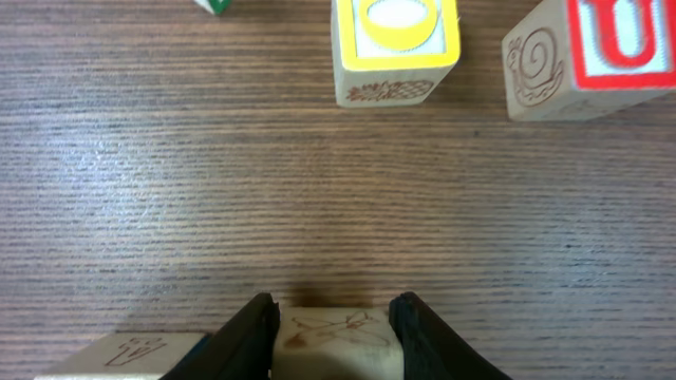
please estimate depth for the snail located at (536, 69)
98 mm
I need the actual distance from the point at (63, 63) to the pale wooden cube located at (336, 352), not the on-screen one.
123 mm
quick q: the pale wooden cube located at (336, 352) farther from cam than the point at (134, 57)?
no
Tell me if the point at (63, 63) is nearer to the camera than 200 mm.
yes
distance the snail located at (536, 69) and the point at (70, 247)
152 mm
What depth does the camera see the point at (463, 346) at?
64 mm
Please give distance of the point at (542, 307) from the point at (59, 214).
158 mm
